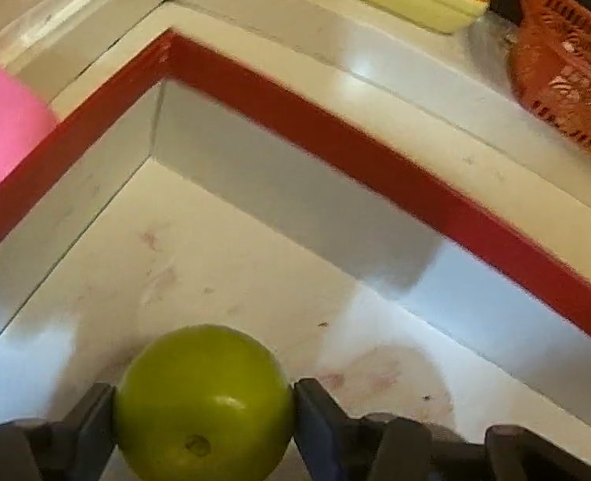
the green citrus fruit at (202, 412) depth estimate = 12.9cm.
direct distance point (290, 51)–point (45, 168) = 29.2cm.
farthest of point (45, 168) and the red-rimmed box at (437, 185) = The red-rimmed box at (437, 185).
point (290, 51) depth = 41.1cm.
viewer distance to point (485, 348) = 23.2cm.
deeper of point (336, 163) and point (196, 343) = Point (336, 163).
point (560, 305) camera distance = 19.9cm.
